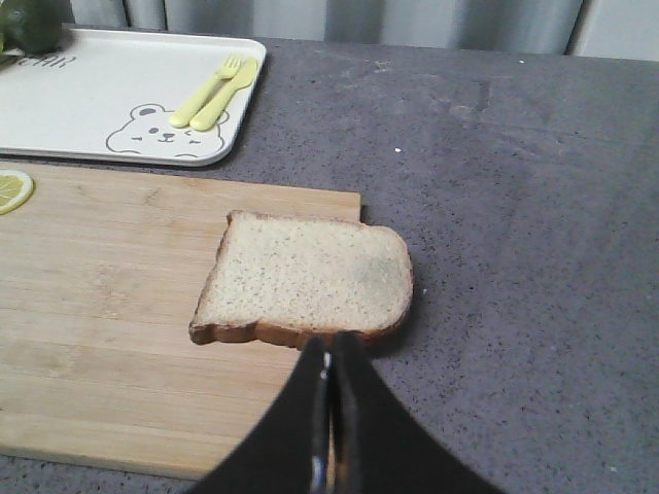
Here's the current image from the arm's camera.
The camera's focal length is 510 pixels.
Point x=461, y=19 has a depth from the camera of 68.1 cm.
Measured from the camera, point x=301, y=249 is 35.7 cm away.
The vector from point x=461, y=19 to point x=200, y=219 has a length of 48.2 cm.
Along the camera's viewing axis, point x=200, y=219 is 40.3 cm out.
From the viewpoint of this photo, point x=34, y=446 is 27.3 cm away.
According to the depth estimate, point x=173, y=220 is 40.1 cm from the camera.
